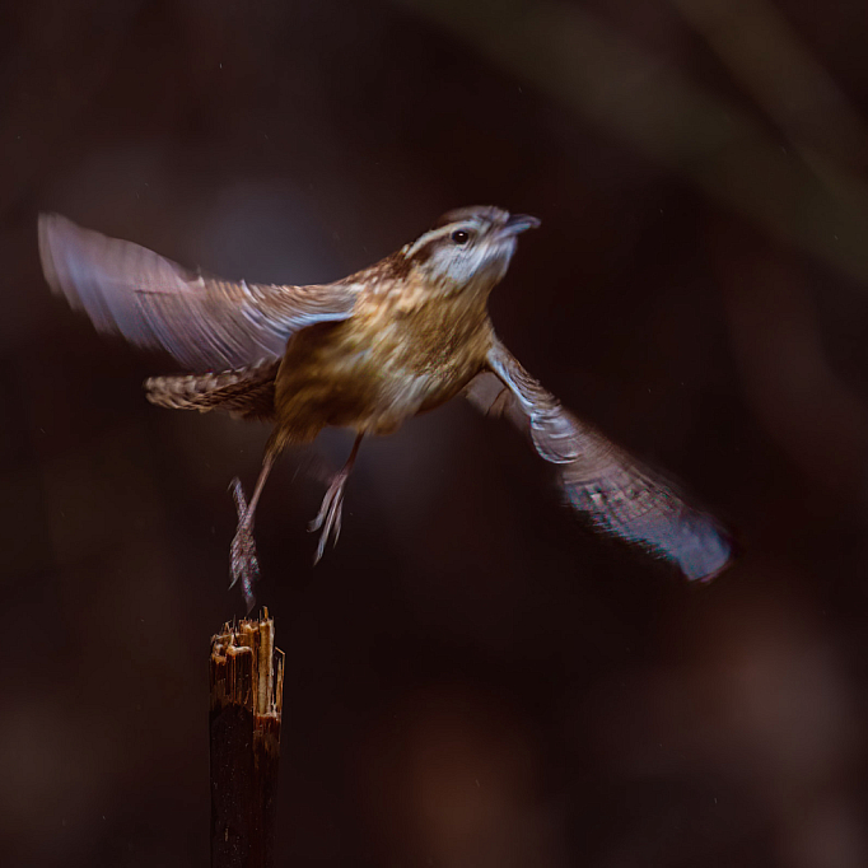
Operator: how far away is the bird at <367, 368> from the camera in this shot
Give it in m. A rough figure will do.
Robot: I'd say 0.36 m.
